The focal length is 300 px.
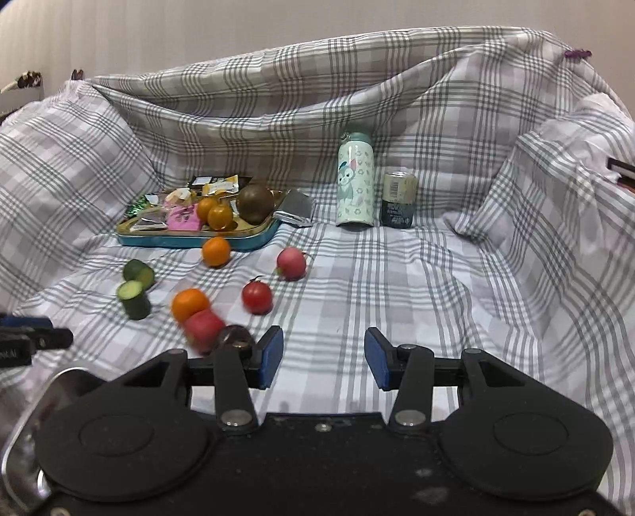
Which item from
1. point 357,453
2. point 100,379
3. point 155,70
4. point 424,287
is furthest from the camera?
point 155,70

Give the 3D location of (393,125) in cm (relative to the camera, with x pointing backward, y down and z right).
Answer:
(-48.8, -24.7, 12.4)

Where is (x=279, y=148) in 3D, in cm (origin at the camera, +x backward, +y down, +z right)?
(-53.8, -21.8, -8.8)

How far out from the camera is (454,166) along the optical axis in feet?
1.465

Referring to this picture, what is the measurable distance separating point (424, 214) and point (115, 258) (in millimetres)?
543

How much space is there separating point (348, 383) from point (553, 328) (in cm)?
21.6

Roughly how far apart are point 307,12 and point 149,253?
51.4 centimetres

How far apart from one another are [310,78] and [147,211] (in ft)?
1.224

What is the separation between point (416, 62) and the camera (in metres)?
0.415

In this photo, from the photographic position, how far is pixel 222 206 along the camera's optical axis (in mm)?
403

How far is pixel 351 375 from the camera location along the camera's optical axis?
241 millimetres

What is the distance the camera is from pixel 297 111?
48.9 cm

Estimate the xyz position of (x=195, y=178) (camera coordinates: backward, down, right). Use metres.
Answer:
(-0.586, -0.181, -0.283)

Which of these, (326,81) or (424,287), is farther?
(326,81)

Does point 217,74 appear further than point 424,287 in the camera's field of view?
Yes

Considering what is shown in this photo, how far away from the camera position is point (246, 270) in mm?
367

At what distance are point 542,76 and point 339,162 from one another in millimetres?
432

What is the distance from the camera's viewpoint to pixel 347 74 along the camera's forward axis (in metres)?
0.457

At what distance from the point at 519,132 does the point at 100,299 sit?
27.09 inches

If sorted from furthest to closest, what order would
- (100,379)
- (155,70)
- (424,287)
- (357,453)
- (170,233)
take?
(155,70) → (170,233) → (424,287) → (100,379) → (357,453)

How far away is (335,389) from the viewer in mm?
229

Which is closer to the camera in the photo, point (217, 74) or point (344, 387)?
point (344, 387)

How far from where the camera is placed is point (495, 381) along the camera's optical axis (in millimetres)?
73
